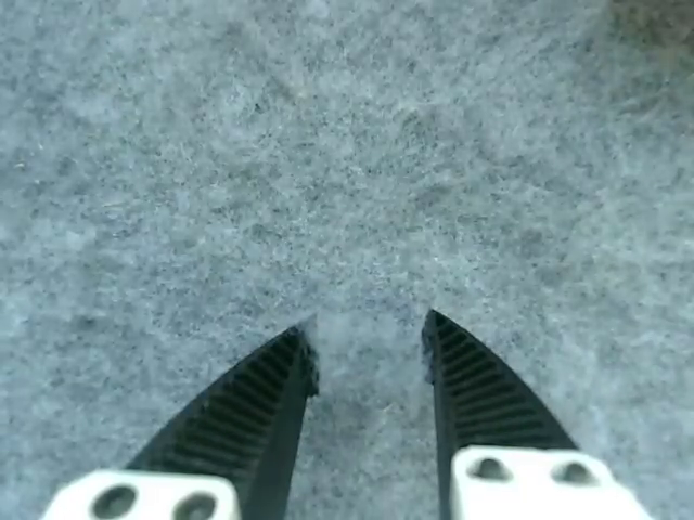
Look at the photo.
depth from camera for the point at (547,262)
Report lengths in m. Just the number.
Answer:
0.129
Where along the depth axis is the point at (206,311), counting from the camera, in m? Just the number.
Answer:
0.134
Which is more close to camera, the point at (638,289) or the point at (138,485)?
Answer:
point at (138,485)
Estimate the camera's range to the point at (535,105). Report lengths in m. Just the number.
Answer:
0.131
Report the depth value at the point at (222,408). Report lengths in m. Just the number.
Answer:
0.094
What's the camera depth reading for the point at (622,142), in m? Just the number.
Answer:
0.129
